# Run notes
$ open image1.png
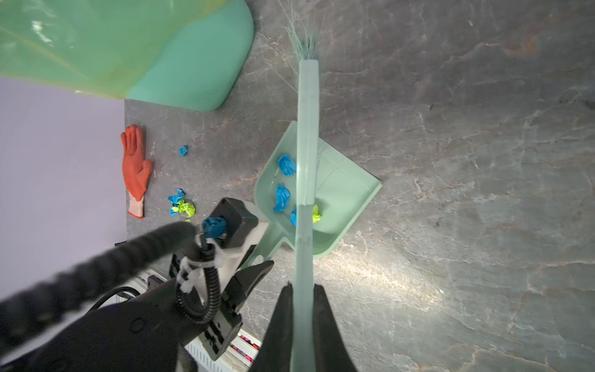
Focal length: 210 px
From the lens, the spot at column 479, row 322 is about 0.21 meters away.
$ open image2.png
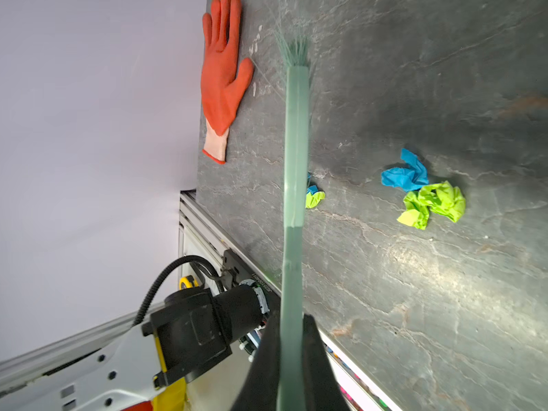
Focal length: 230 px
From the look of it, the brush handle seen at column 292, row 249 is 0.10 meters from the camera.
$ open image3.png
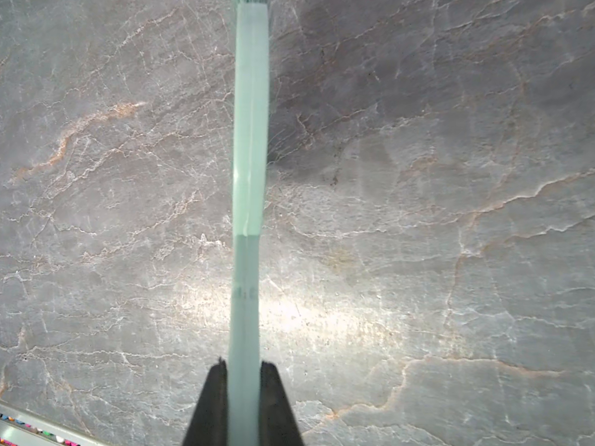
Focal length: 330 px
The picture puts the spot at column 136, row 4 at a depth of 0.24 meters.
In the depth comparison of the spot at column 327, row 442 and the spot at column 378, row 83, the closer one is the spot at column 378, row 83.
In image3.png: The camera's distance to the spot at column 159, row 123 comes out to 0.25 meters.
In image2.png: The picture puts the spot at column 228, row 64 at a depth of 0.33 meters.
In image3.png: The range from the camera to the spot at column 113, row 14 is 0.24 meters.
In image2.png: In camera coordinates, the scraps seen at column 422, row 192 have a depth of 0.17 meters.
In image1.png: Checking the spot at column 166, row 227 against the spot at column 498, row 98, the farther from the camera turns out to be the spot at column 498, row 98.
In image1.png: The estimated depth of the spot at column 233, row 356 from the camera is 0.40 meters.
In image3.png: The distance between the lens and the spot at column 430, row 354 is 0.24 meters.
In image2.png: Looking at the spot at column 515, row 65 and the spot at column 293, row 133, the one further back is the spot at column 515, row 65.
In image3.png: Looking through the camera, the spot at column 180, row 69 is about 0.24 meters away.
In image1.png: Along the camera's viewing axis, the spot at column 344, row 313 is 0.28 meters out.
